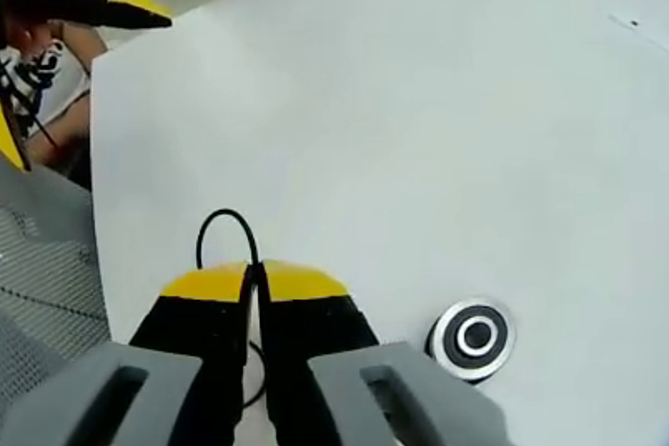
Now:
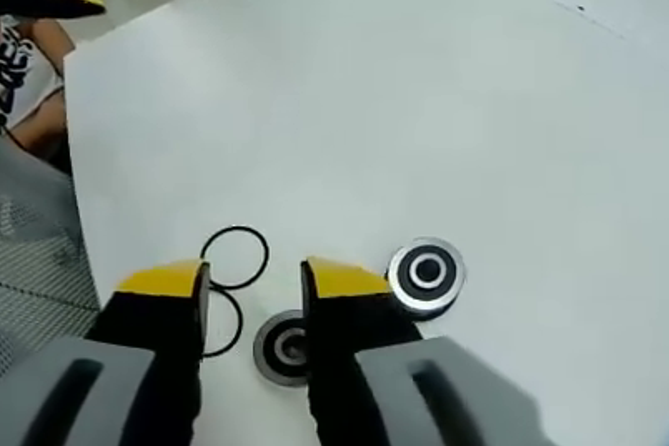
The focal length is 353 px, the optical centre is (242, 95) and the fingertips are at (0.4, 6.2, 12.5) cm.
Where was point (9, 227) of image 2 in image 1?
[34, 229]
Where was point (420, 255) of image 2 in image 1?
[470, 317]
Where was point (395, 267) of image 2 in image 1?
[441, 329]
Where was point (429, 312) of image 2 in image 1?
[471, 380]
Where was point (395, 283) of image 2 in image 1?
[438, 347]
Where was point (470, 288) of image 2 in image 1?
[518, 355]
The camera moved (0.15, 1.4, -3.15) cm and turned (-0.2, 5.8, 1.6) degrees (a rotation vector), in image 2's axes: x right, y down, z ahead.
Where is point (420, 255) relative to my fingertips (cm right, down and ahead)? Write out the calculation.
Match in image 1: (470, 317)
Lens distortion: too large to triangulate
Depth by eye ≈ 15.2 cm
Right of the camera ≈ 9.2 cm
Down from the camera ≈ 8.3 cm
Offset = (right, down, depth) - fingertips = (9.2, 8.3, 15.2) - (0.4, 6.2, 12.5) = (8.8, 2.1, 2.7) cm
Between the fingers? no
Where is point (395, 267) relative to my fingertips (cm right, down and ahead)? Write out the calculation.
Match in image 1: (441, 329)
Lens distortion: too large to triangulate
Depth by eye ≈ 15.3 cm
Right of the camera ≈ 7.8 cm
Down from the camera ≈ 8.8 cm
Offset = (right, down, depth) - fingertips = (7.8, 8.8, 15.3) - (0.4, 6.2, 12.5) = (7.4, 2.6, 2.8) cm
Between the fingers? no
